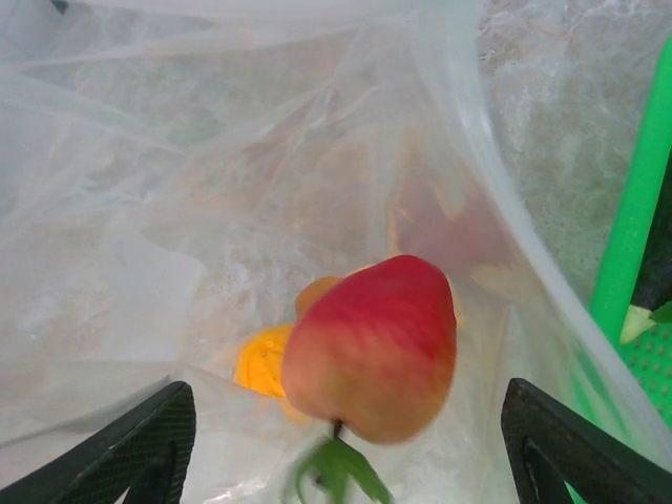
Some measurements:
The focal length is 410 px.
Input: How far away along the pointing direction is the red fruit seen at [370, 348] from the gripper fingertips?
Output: Still 3.8 cm.
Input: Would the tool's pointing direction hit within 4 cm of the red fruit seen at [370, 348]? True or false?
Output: true
